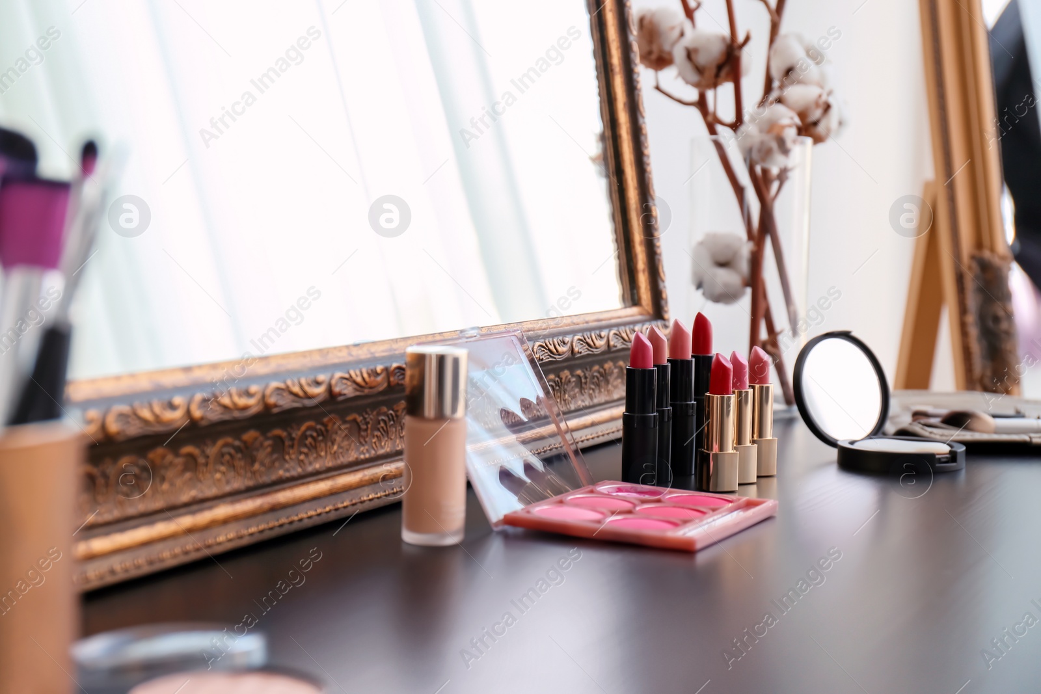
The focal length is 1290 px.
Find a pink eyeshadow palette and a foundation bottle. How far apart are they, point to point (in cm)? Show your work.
Pink eyeshadow palette: pixel (645, 515), depth ≈ 59.8 cm
Foundation bottle: pixel (434, 447), depth ≈ 55.3 cm
Difference across the image ≈ 10.1 cm
Depth difference = 59.8 - 55.3 = 4.5 cm
Straight-line distance = √(difference across the image² + depth difference²) = √(10.1² + 4.5²) = 11.1 cm
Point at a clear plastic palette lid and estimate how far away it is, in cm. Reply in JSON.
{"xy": [514, 428], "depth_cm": 63.2}
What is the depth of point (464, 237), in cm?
71.1
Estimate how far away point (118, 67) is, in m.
0.54
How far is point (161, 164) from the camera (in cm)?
55.4
